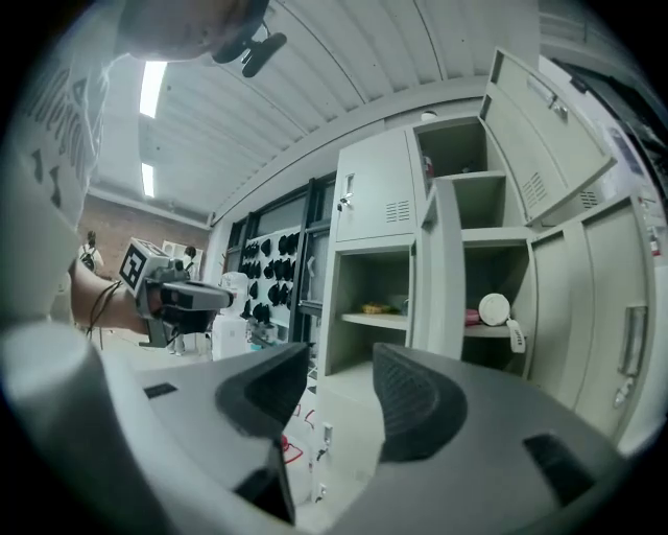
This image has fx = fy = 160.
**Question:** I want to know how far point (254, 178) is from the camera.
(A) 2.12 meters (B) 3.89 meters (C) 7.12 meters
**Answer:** A

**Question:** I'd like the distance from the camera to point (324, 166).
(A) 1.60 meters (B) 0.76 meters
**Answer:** A

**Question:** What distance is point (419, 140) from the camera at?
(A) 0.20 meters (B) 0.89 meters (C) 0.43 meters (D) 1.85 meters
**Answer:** C

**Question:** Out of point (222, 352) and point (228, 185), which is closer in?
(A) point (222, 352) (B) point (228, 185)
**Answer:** A

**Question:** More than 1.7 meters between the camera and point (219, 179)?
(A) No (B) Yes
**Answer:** B

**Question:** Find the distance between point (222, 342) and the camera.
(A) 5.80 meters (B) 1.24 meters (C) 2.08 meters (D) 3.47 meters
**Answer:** B

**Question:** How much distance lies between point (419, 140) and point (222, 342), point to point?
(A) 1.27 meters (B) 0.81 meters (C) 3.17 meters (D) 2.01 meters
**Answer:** D

